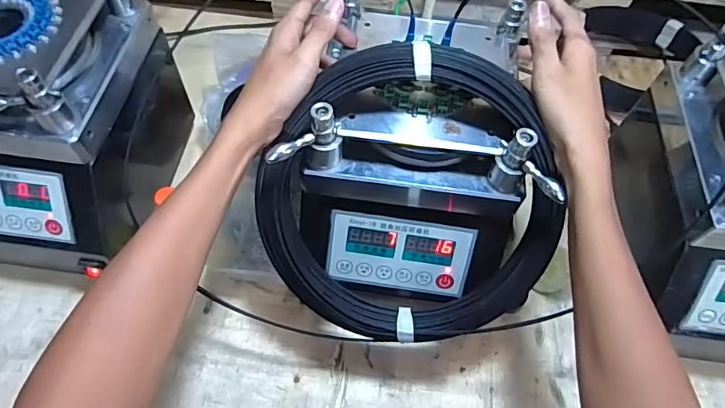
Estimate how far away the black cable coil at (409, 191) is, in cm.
44.8
